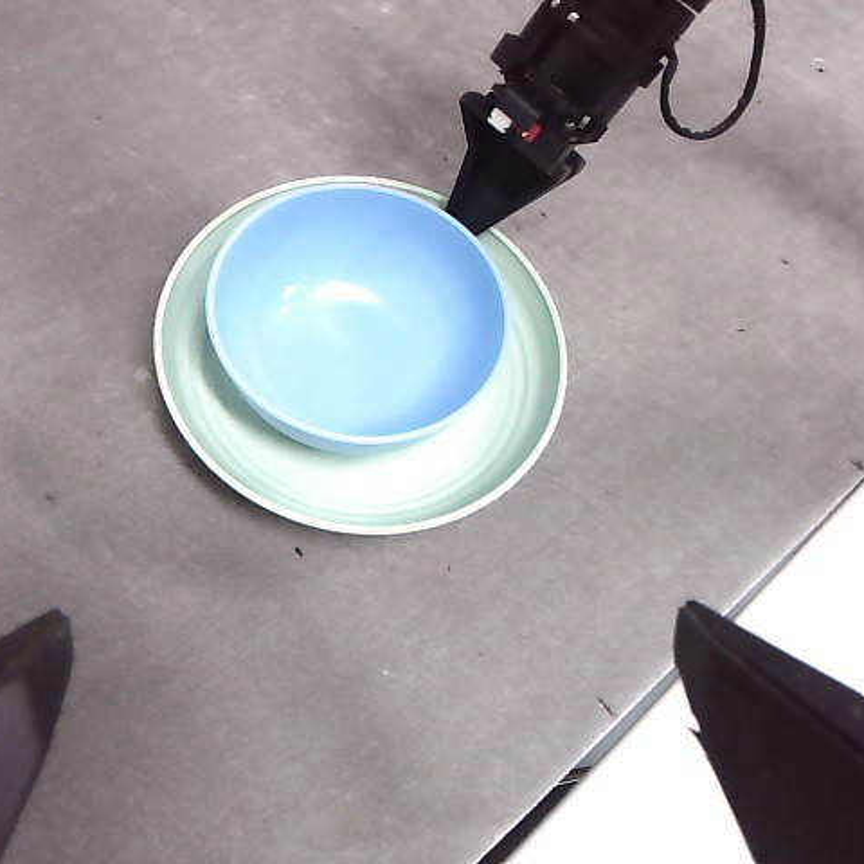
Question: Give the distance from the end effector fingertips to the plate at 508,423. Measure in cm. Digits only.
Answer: 32.8

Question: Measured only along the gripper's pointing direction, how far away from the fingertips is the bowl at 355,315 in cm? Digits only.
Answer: 35.0

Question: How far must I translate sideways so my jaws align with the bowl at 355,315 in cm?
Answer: left by 1.3

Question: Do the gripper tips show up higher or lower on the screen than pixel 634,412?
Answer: lower

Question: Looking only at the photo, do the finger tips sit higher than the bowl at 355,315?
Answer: no

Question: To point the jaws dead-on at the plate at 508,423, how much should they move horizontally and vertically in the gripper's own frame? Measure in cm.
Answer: right by 7.0; down by 7.9

